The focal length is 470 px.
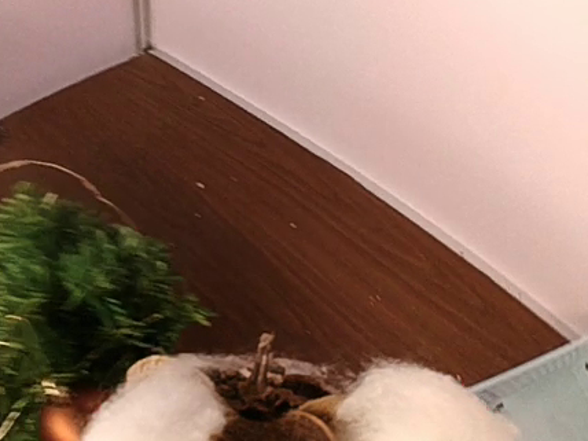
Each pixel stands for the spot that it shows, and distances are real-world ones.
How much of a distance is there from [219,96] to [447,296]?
1.621 feet

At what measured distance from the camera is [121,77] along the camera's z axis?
78.7 centimetres

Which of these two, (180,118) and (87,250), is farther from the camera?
(180,118)

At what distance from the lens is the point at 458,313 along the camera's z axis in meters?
0.55

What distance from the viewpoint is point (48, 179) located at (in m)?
0.59

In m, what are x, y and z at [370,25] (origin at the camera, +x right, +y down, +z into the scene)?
(0.103, -0.255, 0.571)

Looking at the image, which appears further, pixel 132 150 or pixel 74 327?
pixel 132 150

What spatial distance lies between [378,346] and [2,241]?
406 millimetres

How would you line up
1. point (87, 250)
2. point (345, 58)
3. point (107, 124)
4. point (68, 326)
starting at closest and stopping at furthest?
point (68, 326) < point (87, 250) < point (345, 58) < point (107, 124)

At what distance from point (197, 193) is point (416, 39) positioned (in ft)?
1.15

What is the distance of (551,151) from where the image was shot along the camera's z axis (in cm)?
49.0

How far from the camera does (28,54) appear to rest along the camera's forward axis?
2.292ft

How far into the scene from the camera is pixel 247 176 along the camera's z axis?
655mm

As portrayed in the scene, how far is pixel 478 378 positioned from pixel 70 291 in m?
0.46

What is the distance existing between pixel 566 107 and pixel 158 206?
51.4 centimetres

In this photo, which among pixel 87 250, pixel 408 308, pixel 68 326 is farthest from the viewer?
pixel 408 308

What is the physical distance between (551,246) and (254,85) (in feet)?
1.73

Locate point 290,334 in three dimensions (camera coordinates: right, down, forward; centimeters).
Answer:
(-0.3, 12.4, 49.7)

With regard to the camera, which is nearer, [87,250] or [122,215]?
[87,250]

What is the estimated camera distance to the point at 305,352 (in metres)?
0.49

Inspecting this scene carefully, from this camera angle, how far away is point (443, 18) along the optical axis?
500 mm

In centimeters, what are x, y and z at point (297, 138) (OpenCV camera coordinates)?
(0.6, -13.3, 74.5)

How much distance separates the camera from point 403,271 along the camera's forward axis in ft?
1.91
